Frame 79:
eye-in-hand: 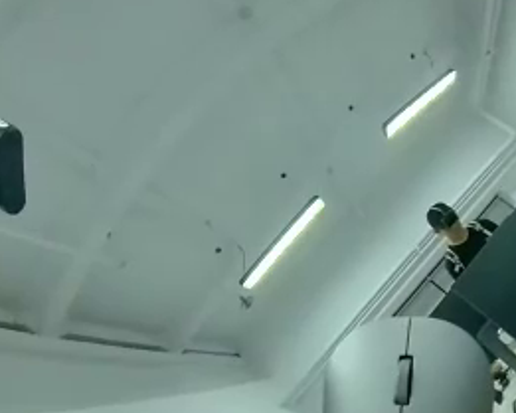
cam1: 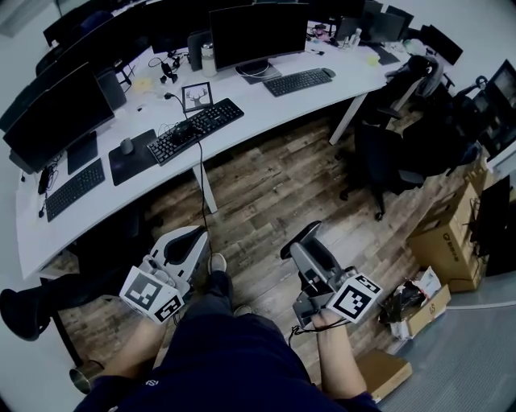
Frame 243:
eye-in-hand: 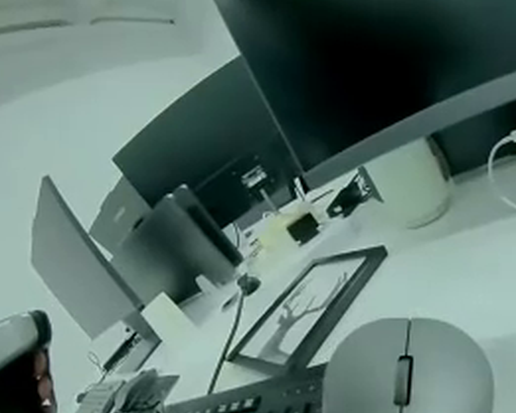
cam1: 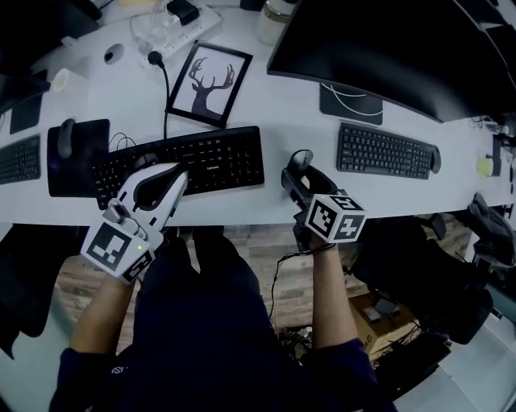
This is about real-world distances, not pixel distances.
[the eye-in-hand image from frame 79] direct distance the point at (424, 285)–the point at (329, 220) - 5 feet
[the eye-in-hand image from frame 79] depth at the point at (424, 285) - 11 feet
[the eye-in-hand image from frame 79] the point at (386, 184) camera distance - 13 feet
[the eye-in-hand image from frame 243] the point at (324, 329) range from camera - 1 foot
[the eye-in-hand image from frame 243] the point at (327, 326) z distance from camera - 1 foot
